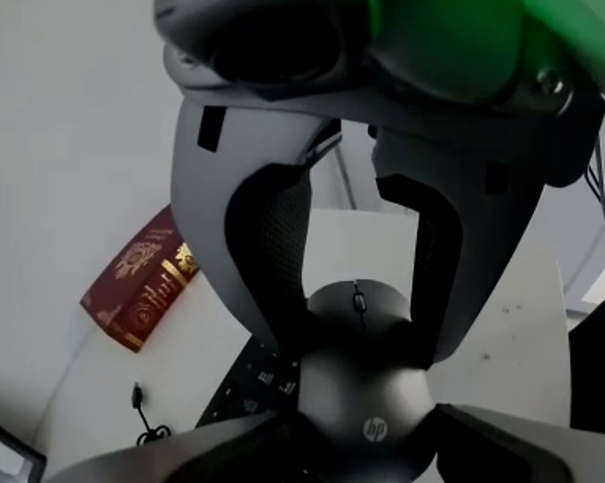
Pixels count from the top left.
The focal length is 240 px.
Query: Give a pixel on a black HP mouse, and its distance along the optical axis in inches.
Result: (364, 411), 2.4 inches
